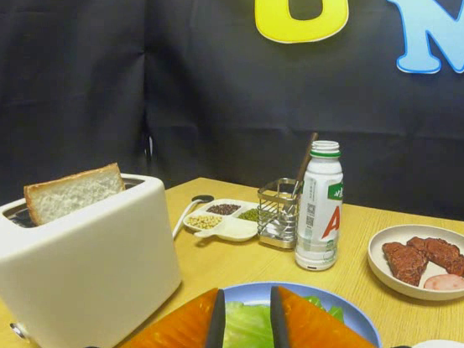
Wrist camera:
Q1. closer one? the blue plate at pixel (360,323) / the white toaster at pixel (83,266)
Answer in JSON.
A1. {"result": "white toaster"}

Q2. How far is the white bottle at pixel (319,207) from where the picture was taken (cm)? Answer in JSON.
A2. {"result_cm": 33.2}

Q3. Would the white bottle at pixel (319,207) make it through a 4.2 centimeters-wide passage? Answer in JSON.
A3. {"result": false}

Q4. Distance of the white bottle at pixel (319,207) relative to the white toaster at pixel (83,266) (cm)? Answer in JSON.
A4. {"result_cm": 27.4}

